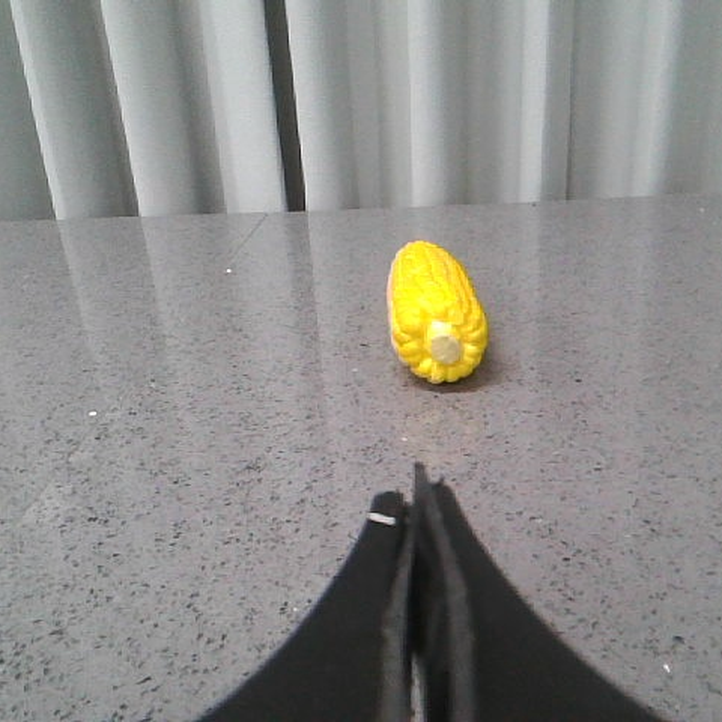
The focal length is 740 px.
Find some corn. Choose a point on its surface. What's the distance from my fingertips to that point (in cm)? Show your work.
Where the fingertips would meet: at (421, 546), depth ≈ 11.7 cm
Corn: at (436, 312), depth ≈ 36.0 cm
Forward = object depth - fingertip depth = 36.0 - 11.7 = 24.3 cm
Right of the fingertips ≈ 1.4 cm
Down from the fingertips ≈ -4.7 cm
Straight-line distance = √(forward² + right² + down²) = √(24.3² + 1.4² + (-4.7)²) = 24.8 cm
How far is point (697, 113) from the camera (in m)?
0.743
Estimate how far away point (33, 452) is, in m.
0.335
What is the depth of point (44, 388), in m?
0.394
